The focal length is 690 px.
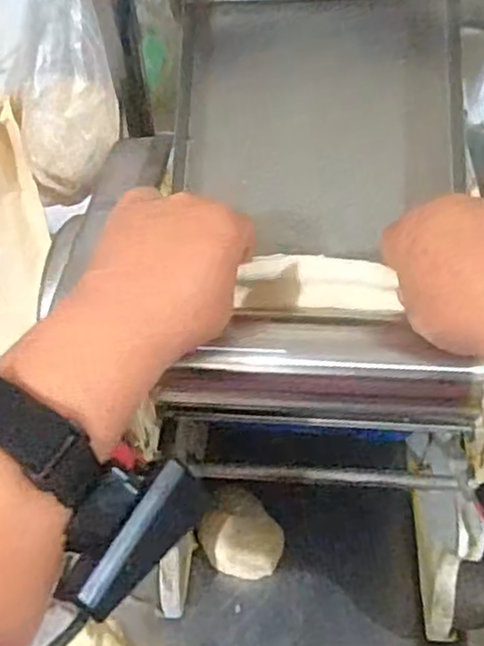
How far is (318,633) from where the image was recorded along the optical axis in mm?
593

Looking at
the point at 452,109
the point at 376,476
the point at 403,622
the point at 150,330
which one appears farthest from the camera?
the point at 403,622

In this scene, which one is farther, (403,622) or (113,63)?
(403,622)

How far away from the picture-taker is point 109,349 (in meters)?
0.288

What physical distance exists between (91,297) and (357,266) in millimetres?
169

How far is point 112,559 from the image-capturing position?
10.65 inches

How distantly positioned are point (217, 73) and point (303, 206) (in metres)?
0.127

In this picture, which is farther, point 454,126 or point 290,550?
point 290,550

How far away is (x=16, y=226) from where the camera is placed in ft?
1.847

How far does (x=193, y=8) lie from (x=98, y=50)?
85 mm

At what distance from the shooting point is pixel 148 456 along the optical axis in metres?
0.394

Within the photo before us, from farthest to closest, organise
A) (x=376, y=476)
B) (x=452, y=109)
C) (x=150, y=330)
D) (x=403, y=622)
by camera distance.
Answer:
(x=403, y=622), (x=452, y=109), (x=376, y=476), (x=150, y=330)

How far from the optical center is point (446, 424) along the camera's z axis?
1.329 feet

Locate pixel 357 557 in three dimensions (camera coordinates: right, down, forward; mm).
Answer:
(102, 208, 627)

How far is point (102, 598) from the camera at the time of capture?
0.266m

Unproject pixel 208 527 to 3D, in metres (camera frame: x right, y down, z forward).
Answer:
(-0.031, 0.185, 0.631)

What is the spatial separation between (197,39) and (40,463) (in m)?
0.353

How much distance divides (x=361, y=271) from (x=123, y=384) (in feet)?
0.570

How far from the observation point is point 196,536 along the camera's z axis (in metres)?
0.634

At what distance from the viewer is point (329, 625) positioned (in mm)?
597

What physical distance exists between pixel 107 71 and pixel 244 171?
11.8cm

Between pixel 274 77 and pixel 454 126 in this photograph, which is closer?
pixel 454 126

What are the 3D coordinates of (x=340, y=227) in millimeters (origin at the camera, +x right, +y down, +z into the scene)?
(63, -62, 443)
